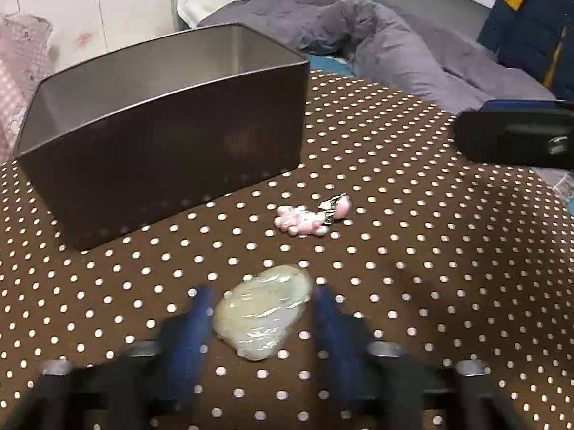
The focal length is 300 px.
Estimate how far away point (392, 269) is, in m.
0.136
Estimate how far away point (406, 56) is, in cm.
64.8
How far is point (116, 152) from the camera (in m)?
0.113
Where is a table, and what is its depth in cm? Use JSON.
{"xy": [19, 307], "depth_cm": 11.5}
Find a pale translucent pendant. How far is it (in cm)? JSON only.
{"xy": [263, 317], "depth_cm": 11.0}
